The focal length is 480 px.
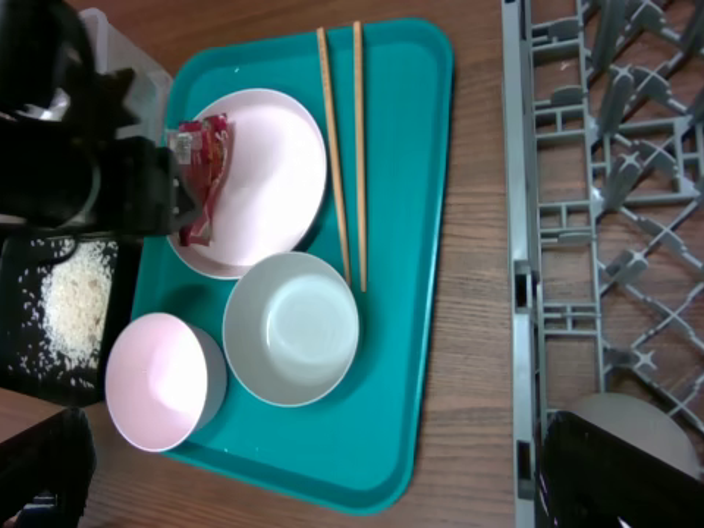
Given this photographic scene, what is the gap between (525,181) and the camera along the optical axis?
283mm

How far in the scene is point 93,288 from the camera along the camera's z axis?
51.3 centimetres

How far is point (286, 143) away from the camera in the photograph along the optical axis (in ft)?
1.45

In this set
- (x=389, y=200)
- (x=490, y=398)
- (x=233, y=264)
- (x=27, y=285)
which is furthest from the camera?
(x=27, y=285)

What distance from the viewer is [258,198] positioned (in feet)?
1.48

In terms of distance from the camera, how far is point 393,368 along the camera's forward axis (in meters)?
0.38

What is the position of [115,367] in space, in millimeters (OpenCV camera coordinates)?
(-224, 98, 433)

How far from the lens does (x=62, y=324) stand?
1.721 feet

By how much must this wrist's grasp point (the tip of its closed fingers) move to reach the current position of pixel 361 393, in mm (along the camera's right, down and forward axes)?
(15, 71, 295)

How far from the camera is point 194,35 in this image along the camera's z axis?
0.53m

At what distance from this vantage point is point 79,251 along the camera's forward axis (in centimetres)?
53.4

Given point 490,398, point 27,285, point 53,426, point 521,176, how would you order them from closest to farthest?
1. point 53,426
2. point 521,176
3. point 490,398
4. point 27,285

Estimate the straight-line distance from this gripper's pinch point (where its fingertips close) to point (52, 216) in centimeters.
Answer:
26.4

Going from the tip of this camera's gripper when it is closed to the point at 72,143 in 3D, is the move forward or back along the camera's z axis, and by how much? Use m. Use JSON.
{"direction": "forward", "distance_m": 0.181}

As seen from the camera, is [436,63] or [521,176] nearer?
[521,176]

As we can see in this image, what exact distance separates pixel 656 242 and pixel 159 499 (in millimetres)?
471

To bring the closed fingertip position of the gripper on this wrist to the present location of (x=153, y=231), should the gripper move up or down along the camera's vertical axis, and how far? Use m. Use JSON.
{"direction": "up", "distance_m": 0.058}

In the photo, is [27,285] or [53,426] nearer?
[53,426]

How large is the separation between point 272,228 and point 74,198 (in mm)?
186

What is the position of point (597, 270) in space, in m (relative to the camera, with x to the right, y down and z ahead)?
(0.166, 0.004, 0.336)

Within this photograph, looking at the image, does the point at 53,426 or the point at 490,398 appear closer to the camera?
the point at 53,426

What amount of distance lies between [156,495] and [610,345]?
41.8 centimetres

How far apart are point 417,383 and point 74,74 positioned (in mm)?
307

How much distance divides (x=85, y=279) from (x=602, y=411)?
20.14 inches

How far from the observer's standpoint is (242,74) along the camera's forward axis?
0.49 meters

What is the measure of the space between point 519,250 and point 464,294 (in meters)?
0.11

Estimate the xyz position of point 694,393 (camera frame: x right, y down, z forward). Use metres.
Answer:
(0.210, 0.080, 0.308)
